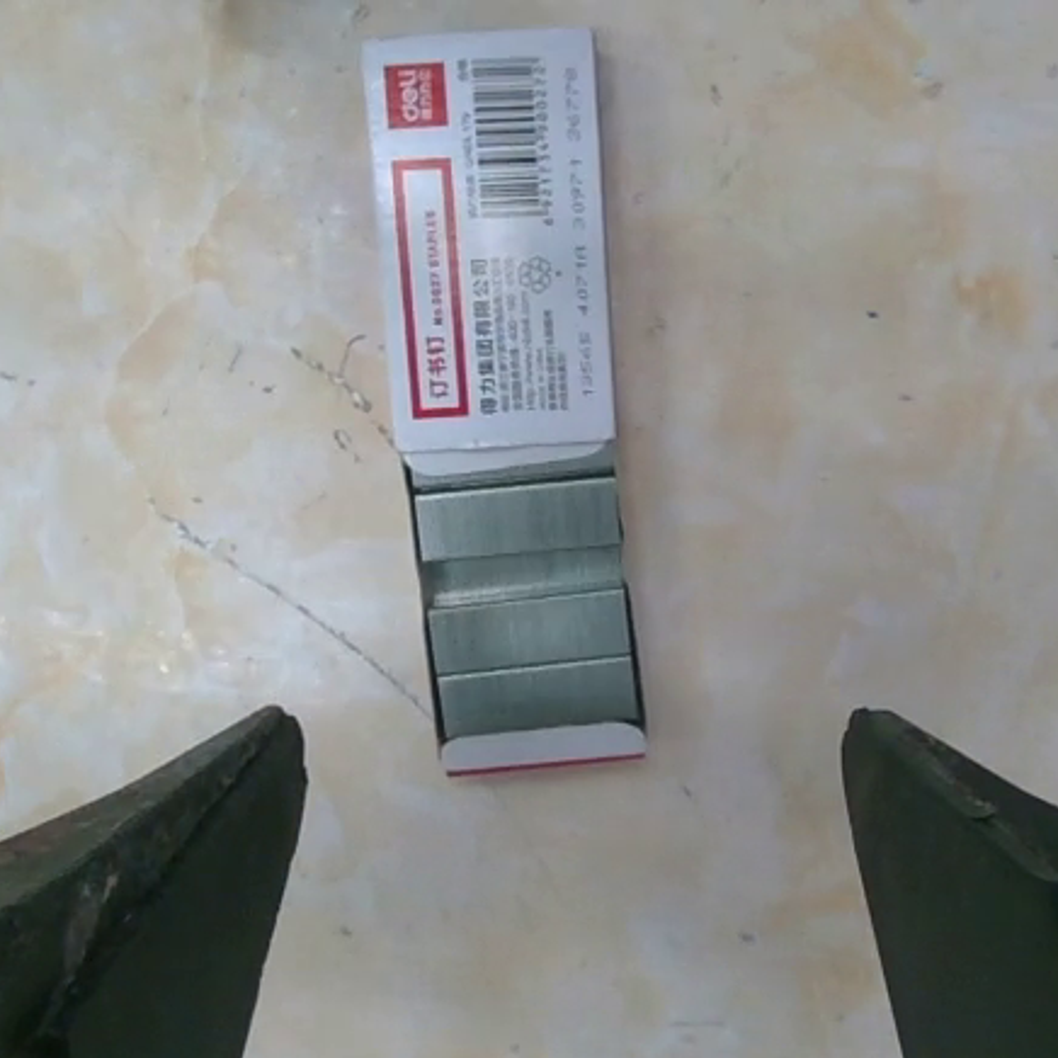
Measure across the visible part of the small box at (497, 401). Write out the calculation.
Actual size ≈ 3.8 cm
Edges: (392, 410), (612, 393)
Size in the image = sqrt((612 - 392)^2 + (410 - 393)^2) = 221 px
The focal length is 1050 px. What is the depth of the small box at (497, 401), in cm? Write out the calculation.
Distance = focal length * actual size / size in the image = 1050 * 3.8 / 221 = 18.1 cm
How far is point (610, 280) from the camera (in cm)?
19.1
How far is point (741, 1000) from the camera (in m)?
0.216
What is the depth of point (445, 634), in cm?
19.2
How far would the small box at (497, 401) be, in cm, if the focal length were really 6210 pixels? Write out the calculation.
Distance = focal length * actual size / size in the image = 6210 * 3.8 / 221 = 106.8 cm
